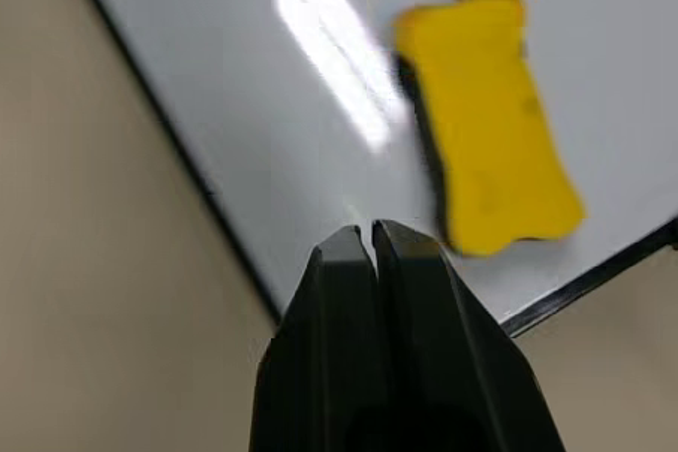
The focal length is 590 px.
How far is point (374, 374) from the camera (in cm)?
6.4
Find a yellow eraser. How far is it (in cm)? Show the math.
Pixel: (506, 190)
Opposite edges: (450, 5), (519, 238)
Size in pixels = √((519 - 450)² + (238 - 5)²) = 243 px
Real size ≈ 6.6 cm
Depth = focal length × real size / size in pixels = 590 × 6.6 / 243 = 16.0 cm
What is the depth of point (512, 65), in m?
0.162
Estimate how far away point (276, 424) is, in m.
0.062
